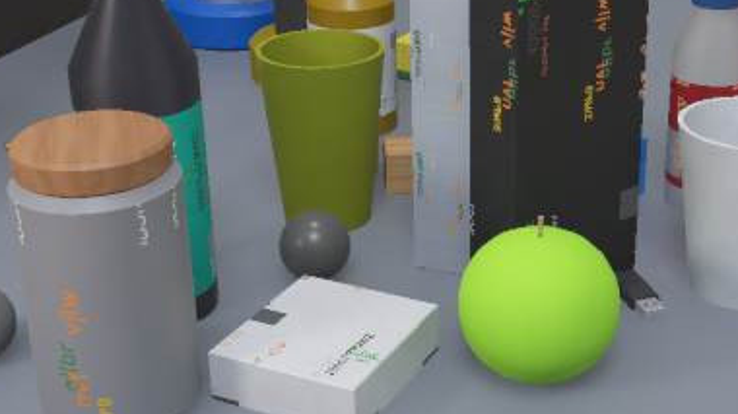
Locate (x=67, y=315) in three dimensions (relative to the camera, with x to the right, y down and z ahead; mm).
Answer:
(-128, 46, 568)

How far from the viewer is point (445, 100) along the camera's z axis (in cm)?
68.9

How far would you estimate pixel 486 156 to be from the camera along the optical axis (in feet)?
2.189

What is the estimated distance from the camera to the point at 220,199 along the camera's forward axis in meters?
0.836

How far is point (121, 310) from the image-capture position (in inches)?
22.33

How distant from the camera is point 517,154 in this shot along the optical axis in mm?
645

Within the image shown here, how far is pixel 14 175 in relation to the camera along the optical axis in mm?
560

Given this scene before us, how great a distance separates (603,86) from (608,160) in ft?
0.142

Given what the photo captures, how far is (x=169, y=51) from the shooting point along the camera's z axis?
63.8cm

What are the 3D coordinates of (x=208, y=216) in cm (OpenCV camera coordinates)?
(-8.3, 0.5, 68.7)

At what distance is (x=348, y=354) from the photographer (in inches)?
23.88

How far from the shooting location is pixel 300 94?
0.738 metres

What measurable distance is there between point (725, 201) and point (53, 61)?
0.643 meters

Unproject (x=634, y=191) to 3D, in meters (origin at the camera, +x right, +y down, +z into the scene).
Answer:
(0.145, -0.008, 0.702)
